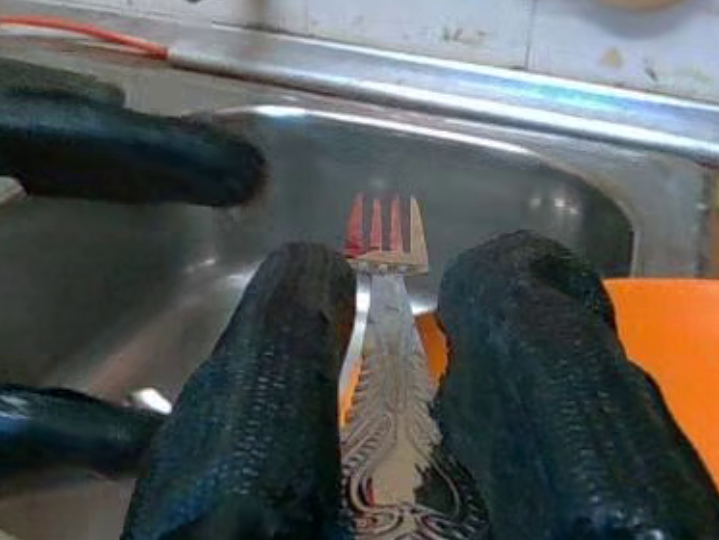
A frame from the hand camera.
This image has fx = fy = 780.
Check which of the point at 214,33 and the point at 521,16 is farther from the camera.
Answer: point at 214,33
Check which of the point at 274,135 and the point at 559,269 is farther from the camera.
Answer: point at 274,135
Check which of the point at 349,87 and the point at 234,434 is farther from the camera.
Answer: point at 349,87
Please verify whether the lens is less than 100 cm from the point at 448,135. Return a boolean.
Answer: true
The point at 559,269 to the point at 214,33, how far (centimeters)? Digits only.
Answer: 62.7
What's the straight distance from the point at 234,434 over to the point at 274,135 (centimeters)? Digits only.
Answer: 52.1
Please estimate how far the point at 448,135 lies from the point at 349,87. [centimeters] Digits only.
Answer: 11.0
